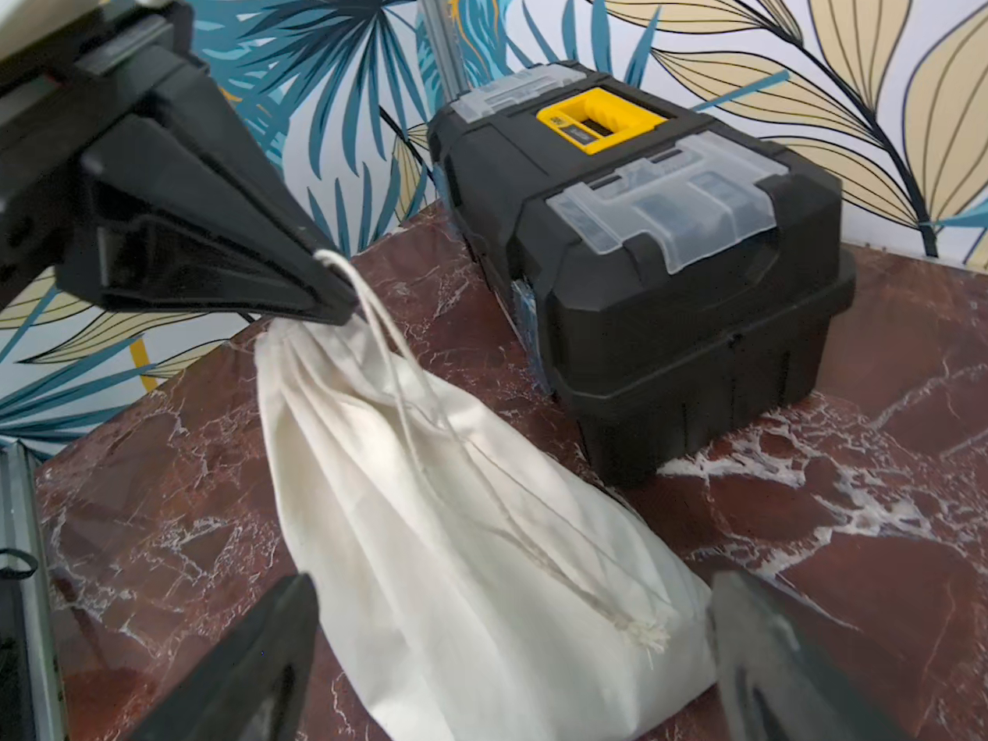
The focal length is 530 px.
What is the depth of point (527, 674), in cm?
19.6
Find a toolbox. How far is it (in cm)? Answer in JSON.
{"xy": [650, 231], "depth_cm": 30.1}
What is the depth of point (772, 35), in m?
0.516
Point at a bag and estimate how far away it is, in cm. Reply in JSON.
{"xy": [515, 614], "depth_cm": 19.9}
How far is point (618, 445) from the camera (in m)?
0.352
